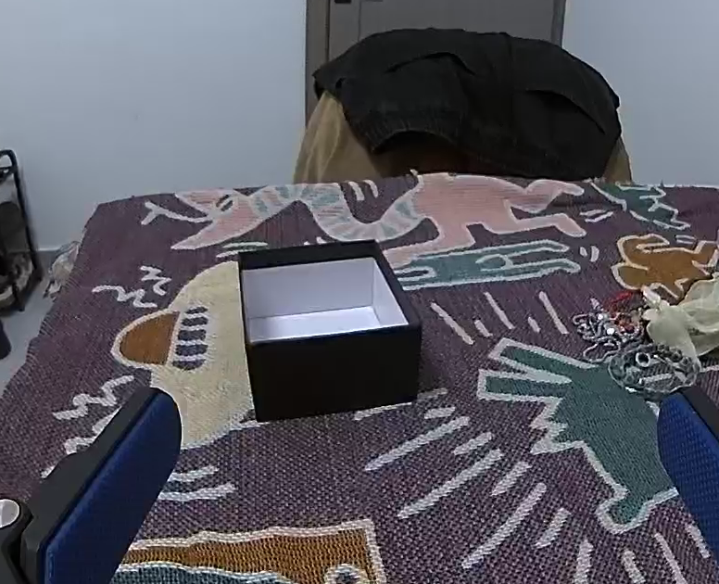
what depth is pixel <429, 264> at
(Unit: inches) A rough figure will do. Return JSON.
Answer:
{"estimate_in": 20}
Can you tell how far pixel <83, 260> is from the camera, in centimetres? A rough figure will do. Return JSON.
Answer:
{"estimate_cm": 49}
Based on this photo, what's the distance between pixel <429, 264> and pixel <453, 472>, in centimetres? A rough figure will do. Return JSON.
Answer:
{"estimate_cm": 25}
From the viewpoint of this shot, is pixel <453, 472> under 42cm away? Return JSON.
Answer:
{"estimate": true}
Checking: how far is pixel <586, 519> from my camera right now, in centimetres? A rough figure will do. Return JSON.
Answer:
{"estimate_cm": 27}
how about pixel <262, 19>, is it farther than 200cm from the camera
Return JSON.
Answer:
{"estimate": false}
